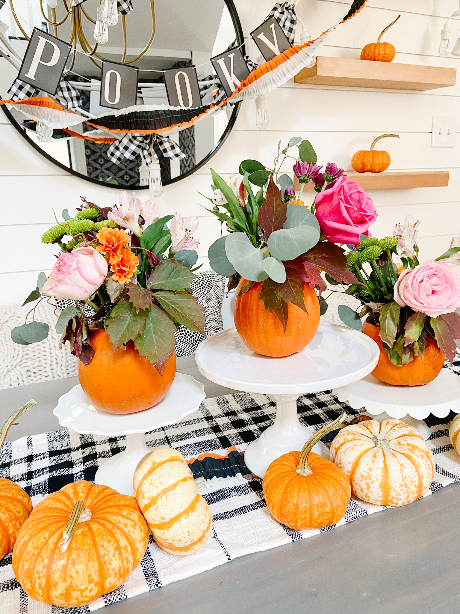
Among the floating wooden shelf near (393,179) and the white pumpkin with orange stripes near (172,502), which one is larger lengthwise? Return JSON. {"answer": "floating wooden shelf"}
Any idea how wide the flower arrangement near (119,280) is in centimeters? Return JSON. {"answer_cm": 26.4}
